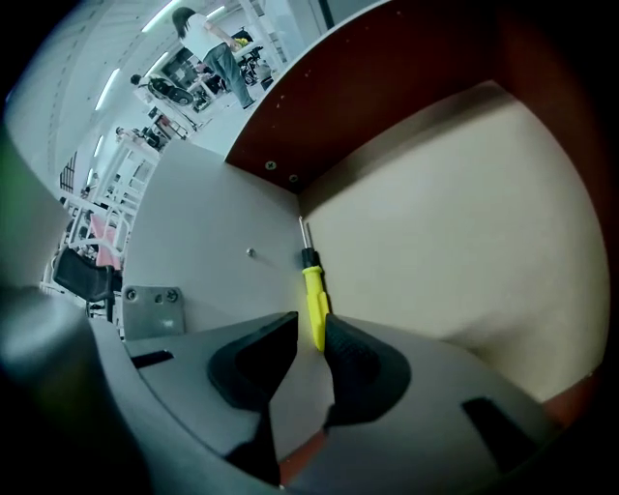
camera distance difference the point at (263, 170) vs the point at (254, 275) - 3.1 centimeters.
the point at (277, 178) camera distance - 15.2 centimeters.
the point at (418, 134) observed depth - 9.0 centimeters.
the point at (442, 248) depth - 8.0 centimeters.
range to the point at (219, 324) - 7.9 centimeters.
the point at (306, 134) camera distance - 11.0 centimeters.
